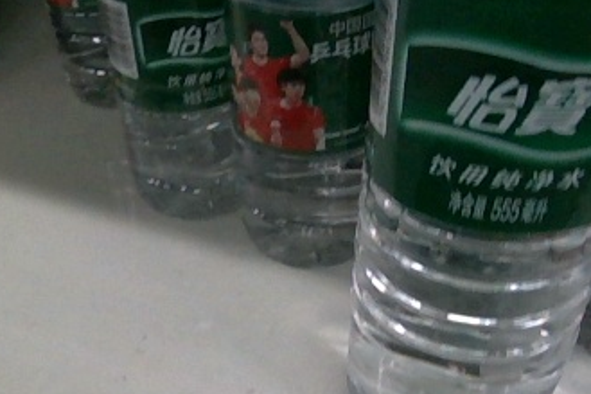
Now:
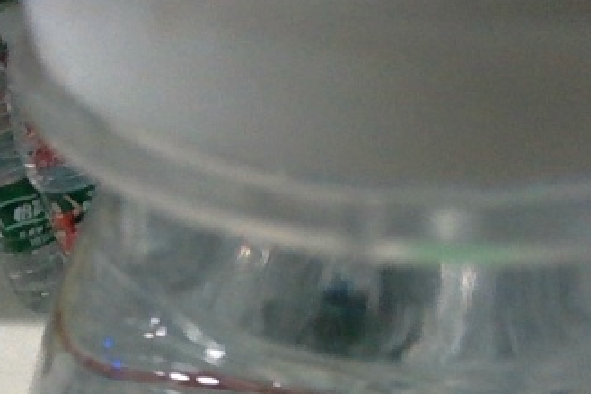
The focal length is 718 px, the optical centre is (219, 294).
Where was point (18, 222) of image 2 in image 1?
[173, 57]
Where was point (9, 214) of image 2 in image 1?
[161, 40]
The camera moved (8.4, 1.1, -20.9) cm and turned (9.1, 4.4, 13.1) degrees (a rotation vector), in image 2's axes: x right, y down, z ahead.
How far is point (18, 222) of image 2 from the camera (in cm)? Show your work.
Match in image 1: (173, 57)
Lens distortion: small
Without the rotation = (173, 57) rotated by (-9.1, -4.4, -13.1) degrees = (82, 198)
Disparity in x = 82 − 18 = 64 px
Pixels from centre = 82 − 219 = -137 px
Depth = (focal length × move right − pixels from centre × move ahead) / disparity = (718 × 8.4 − (-137) × (-20.9)) / 64 = (6031.2 − 2863.3) / 64 = 3167.9 / 64 = 49.5 cm
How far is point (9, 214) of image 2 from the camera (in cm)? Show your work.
Match in image 1: (161, 40)
Lens distortion: small
Without the rotation = (161, 40) rotated by (-9.1, -4.4, -13.1) degrees = (67, 184)
Disparity in x = 67 − 9 = 58 px
Pixels from centre = 67 − 219 = -152 px
Depth = (focal length × move right − pixels from centre × move ahead) / disparity = (718 × 8.4 − (-152) × (-20.9)) / 58 = (6031.2 − 3176.8) / 58 = 2854.4 / 58 = 49.2 cm
